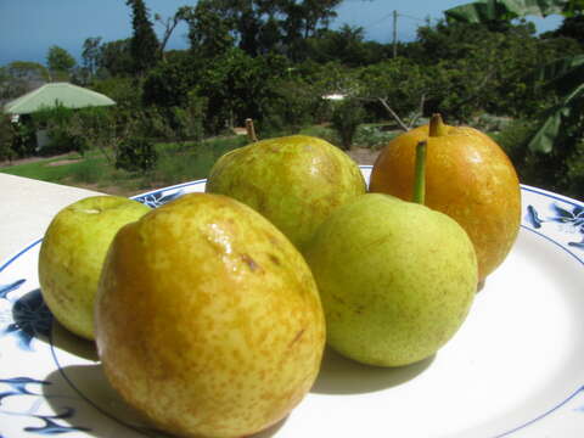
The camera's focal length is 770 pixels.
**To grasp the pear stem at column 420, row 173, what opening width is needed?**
0.4 cm

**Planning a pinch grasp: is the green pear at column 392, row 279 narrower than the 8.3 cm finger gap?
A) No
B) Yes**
B

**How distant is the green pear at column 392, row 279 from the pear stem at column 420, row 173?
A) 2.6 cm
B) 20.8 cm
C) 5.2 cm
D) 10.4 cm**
C

